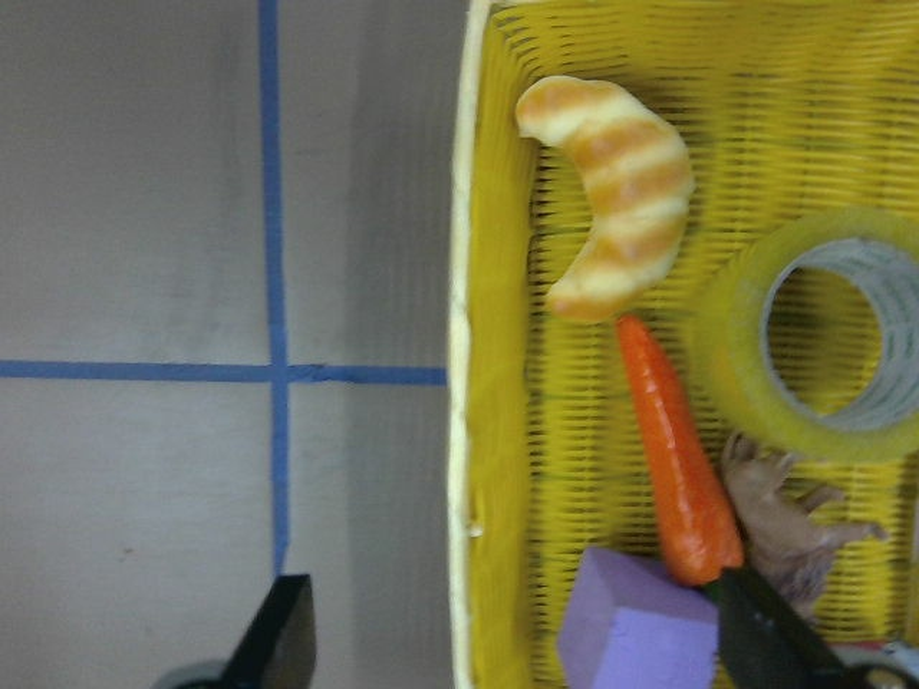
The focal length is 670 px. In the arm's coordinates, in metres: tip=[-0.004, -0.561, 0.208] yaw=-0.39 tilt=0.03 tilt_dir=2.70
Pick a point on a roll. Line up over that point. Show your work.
Roll: pixel (866, 244)
Where the gripper would land: (501, 431)
Offset right in the picture: about 0.163 m
Offset up in the picture: about 0.084 m
Picture right, in the arm's axes = (cos(yaw), sin(yaw)) = (cos(-0.39), sin(-0.39)) = (0.925, -0.380)
Picture up, in the arm's axes = (-sin(yaw), cos(yaw)) = (0.380, 0.925)
Move = offset right * picture right + offset up * picture up = 0.163 * (0.925, -0.380) + 0.084 * (0.380, 0.925) = (0.183, 0.016) m
New position = tip + move = (-0.004, -0.561) + (0.183, 0.016) = (0.179, -0.545) m
Length of the move = sqrt(0.183^2 + 0.016^2) = 0.184 m
Already lined up (within 0.02 m)? 0.184 >= 0.02, so no
